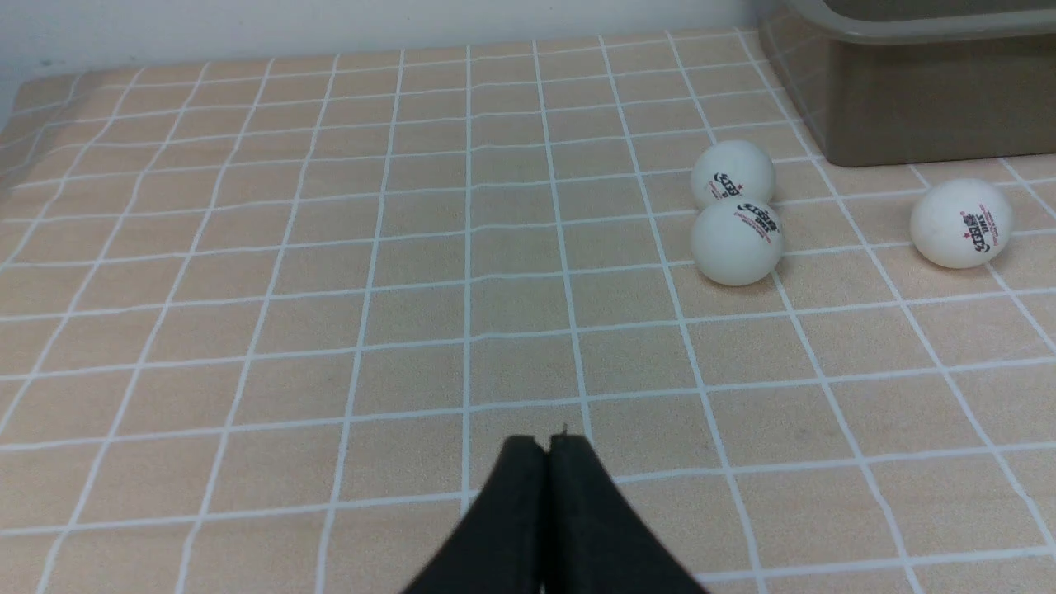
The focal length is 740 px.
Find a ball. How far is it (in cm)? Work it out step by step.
Position in the image: (962, 221)
Edges: (936, 186), (987, 262)
Span in the image = √((987 - 936)² + (262 - 186)²) = 92 px
Physical span ≈ 3.9 cm
Depth = focal length × physical span / span in the image = 740 × 3.9 / 92 = 31.4 cm
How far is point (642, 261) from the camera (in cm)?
35.9
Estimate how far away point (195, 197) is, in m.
0.419
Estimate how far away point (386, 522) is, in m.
0.263
